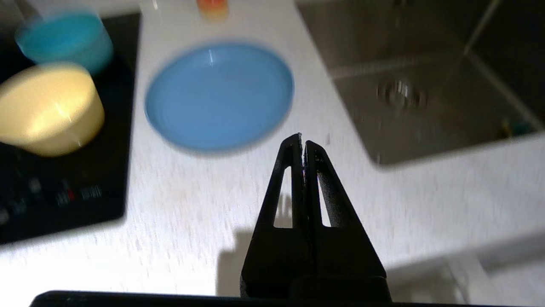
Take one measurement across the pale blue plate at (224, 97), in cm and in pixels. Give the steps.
Real size ≈ 20.0 cm
Edges: (146, 97), (292, 97)
Apparent size = 292 − 146 = 146 px
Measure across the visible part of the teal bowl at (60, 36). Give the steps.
Real size ≈ 13.2 cm
Edges: (21, 29), (113, 47)
Apparent size = √((113 − 21)² + (47 − 29)²) = 94 px
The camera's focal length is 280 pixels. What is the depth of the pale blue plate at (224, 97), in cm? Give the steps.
Distance = focal length × real size ÷ apparent size = 280 × 20.0 ÷ 146 = 38.4 cm
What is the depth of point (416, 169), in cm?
32.6
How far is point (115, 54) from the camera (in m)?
0.465
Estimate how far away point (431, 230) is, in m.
0.288
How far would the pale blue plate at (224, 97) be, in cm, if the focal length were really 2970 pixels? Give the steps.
Distance = focal length × real size ÷ apparent size = 2970 × 20.0 ÷ 146 = 406.8 cm
